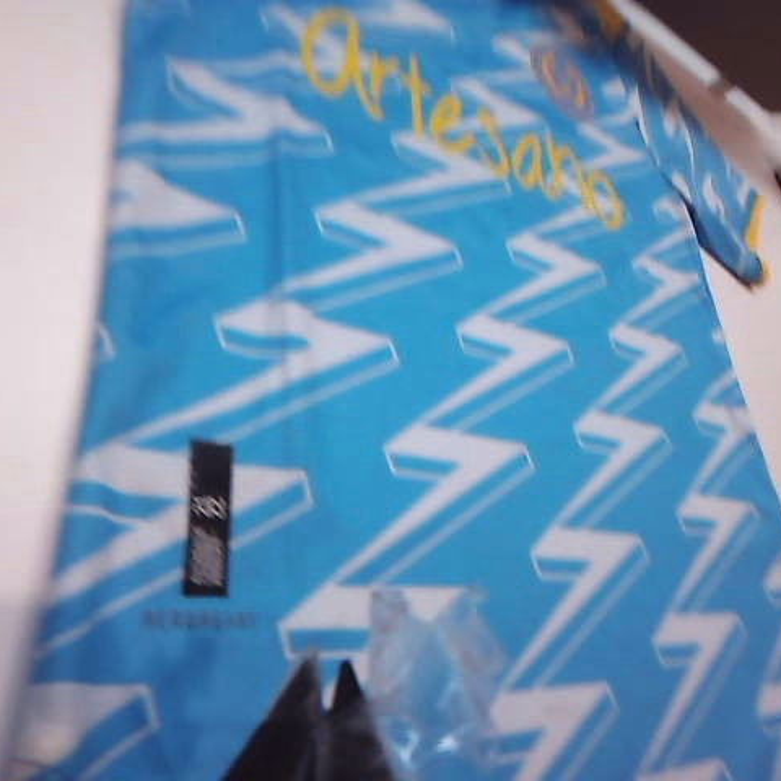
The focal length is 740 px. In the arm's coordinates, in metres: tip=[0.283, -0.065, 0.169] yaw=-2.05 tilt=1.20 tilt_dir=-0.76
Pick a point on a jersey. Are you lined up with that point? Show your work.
Jersey: at (435, 376)
Spot straight below the gripper: below the picture
Error right in the picture ~ 0.126 m
Error up in the picture ~ 0.180 m
Picture right, in the arm's axes = (cos(yaw), sin(yaw)) = (cos(-2.05), sin(-2.05)) = (-0.461, -0.887)
Picture up, in the arm's axes = (-sin(yaw), cos(yaw)) = (0.887, -0.461)
Move = error right * picture right + error up * picture up = 0.126 * (-0.461, -0.887) + 0.180 * (0.887, -0.461) = (0.102, -0.195) m
Goal = tip + move = (0.283, -0.065) + (0.102, -0.195) = (0.385, -0.260) m
Length of the move = sqrt(0.102**2 + (-0.195)**2) = 0.220 m
Lined up (within 0.02 m)? 0.220 >= 0.02, so no
